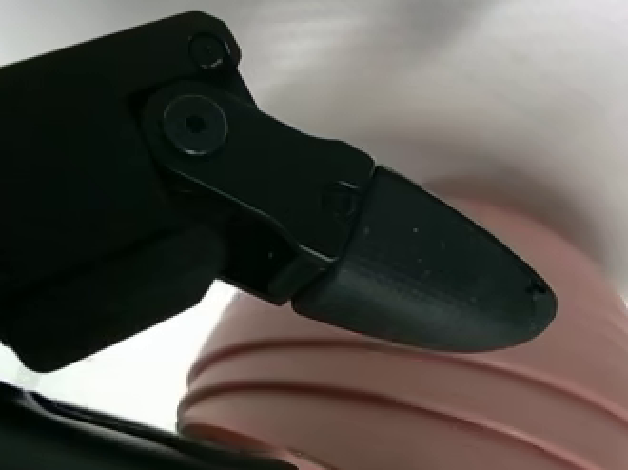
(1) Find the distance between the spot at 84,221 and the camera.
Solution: 9.0 centimetres.
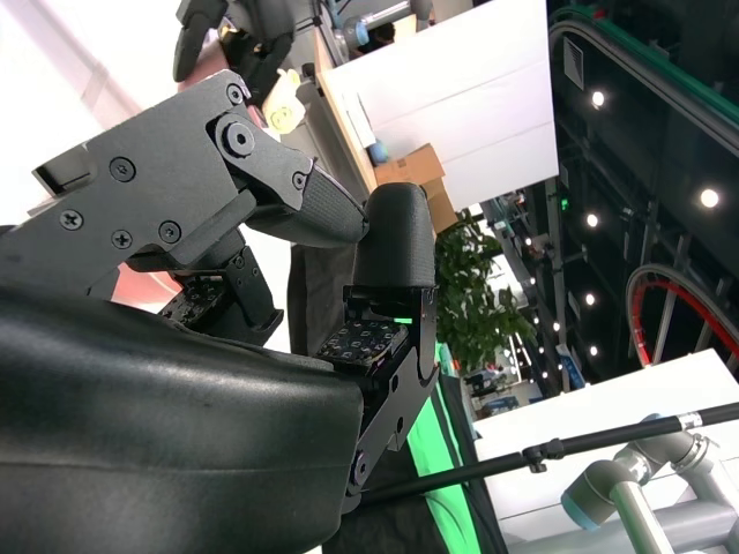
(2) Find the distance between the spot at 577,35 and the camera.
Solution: 378.5 centimetres.
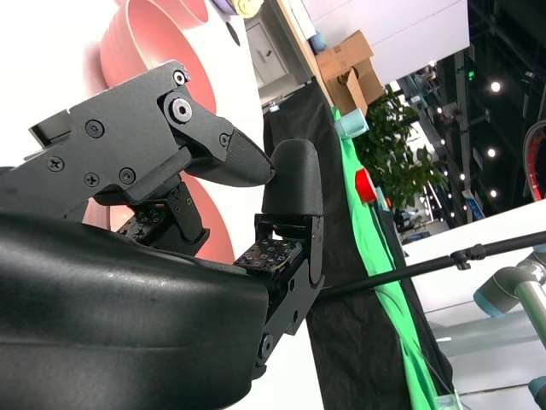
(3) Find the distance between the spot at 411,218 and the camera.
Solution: 481.2 centimetres.
